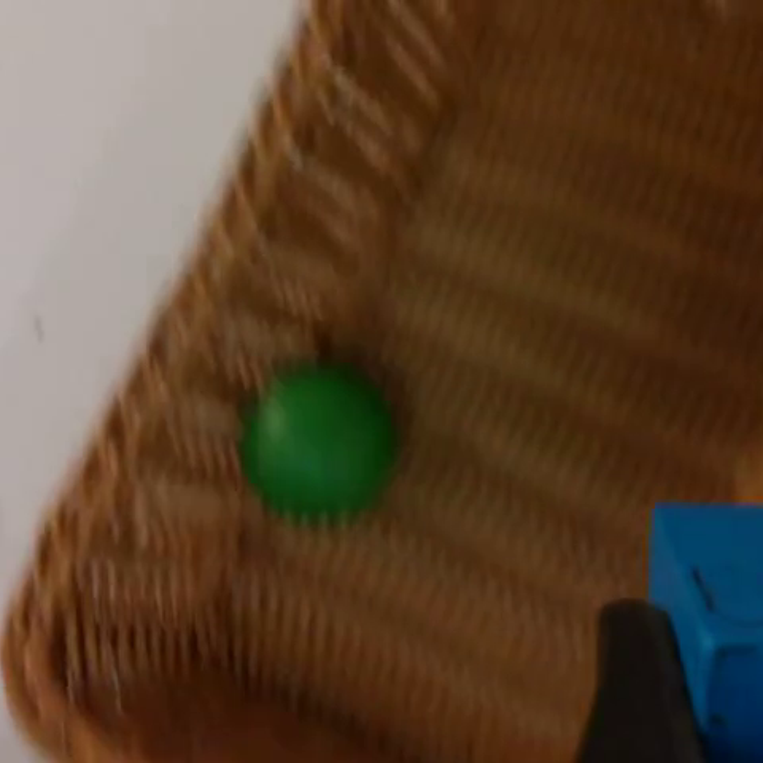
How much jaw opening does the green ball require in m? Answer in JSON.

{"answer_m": 0.044}

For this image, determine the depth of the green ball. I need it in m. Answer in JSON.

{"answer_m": 0.261}

